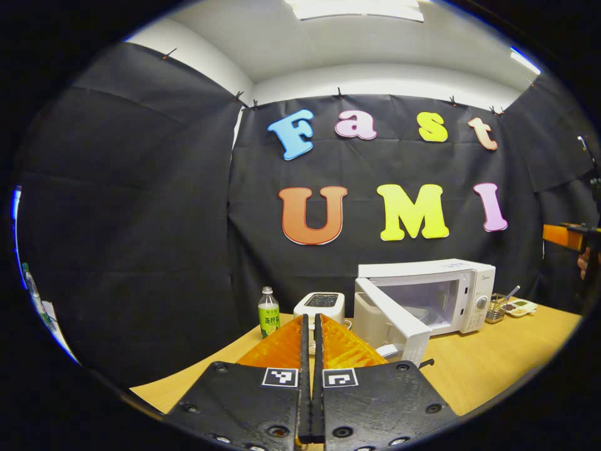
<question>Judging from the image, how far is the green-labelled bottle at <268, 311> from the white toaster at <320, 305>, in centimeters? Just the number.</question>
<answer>15.3</answer>
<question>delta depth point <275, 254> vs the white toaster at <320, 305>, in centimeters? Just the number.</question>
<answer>43.1</answer>
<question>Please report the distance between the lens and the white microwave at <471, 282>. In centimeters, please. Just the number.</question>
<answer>38.5</answer>
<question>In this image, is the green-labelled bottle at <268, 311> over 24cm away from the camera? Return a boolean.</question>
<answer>True</answer>
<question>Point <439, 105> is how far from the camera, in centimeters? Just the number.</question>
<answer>84.6</answer>
